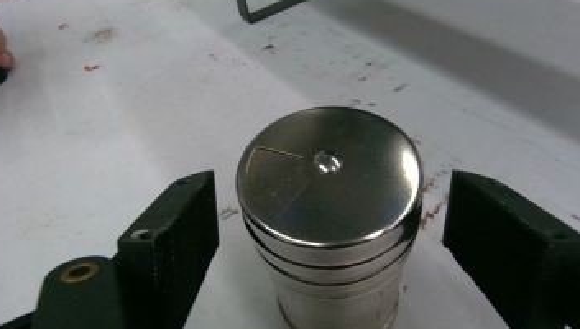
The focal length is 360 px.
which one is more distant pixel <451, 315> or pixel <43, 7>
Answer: pixel <43, 7>
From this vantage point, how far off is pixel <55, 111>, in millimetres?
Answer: 247 mm
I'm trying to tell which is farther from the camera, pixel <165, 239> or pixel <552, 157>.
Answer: pixel <552, 157>
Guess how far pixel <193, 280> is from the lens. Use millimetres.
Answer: 82 mm
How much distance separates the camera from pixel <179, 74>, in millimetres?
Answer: 258 mm
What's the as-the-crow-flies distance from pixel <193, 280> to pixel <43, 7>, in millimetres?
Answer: 418 mm
